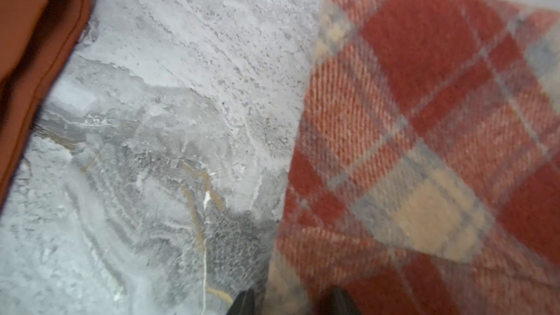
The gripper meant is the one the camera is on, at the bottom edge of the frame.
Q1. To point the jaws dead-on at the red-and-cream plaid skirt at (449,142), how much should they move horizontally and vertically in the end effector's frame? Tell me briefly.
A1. It needs 2.6 inches to the right and 2.0 inches up.

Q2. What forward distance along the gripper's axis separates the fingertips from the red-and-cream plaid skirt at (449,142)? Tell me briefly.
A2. Close to 1.4 inches.

